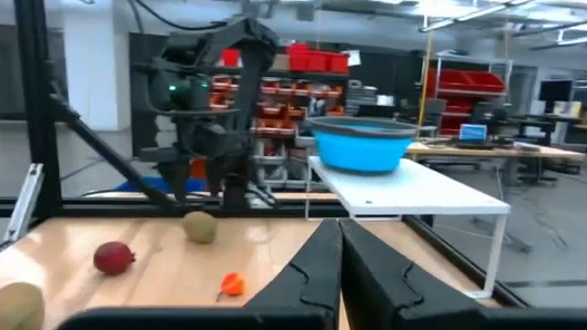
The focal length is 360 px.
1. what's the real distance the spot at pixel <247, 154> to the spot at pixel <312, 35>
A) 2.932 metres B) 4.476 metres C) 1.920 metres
B) 4.476 metres
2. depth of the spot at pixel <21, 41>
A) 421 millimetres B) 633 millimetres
B) 633 millimetres
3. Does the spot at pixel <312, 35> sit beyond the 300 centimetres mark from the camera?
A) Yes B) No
A) Yes
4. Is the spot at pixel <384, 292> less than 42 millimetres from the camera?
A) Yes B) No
B) No
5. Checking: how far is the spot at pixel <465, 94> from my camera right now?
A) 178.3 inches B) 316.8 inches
A) 178.3 inches
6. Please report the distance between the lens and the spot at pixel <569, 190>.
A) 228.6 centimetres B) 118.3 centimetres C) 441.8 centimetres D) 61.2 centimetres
C) 441.8 centimetres
